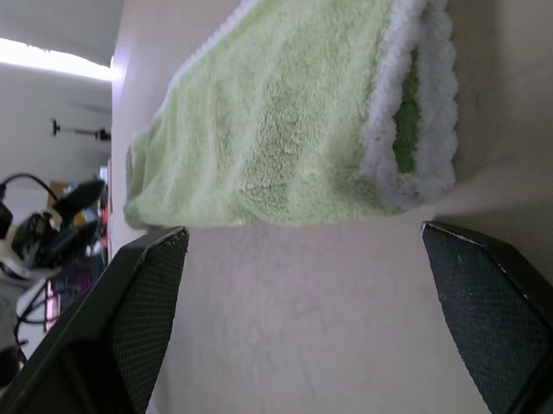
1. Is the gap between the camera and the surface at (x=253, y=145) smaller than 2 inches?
no
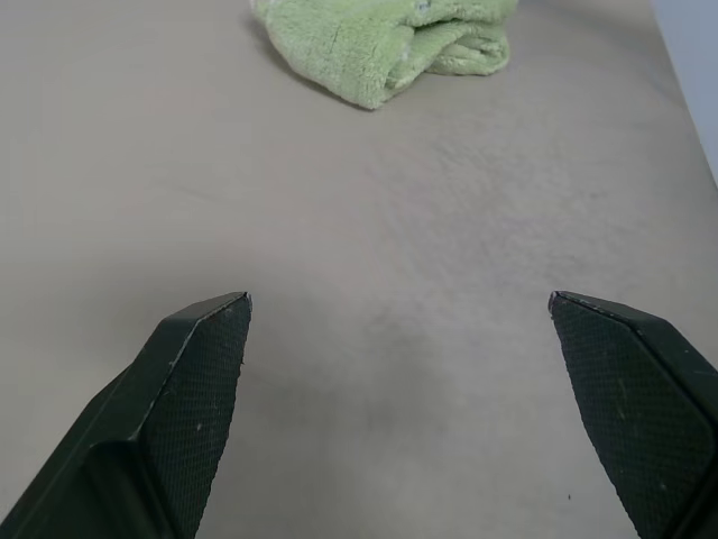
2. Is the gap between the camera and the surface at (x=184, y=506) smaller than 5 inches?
yes
